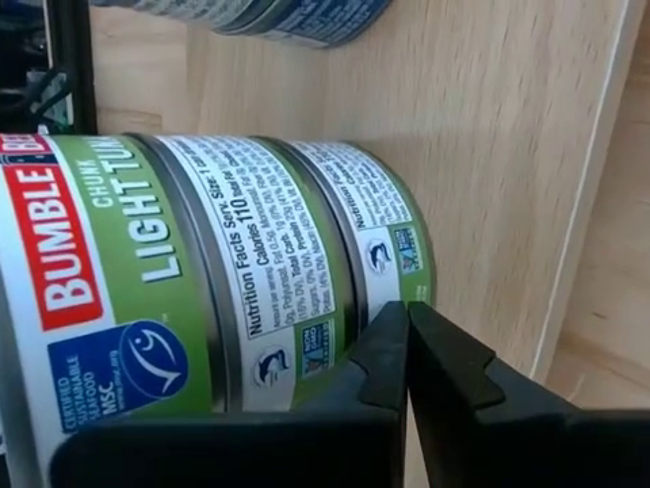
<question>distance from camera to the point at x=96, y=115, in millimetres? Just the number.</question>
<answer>488</answer>
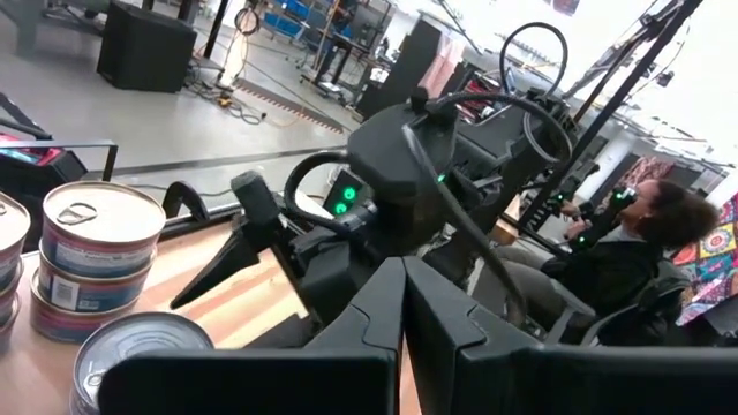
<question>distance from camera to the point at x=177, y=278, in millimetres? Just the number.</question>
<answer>502</answer>
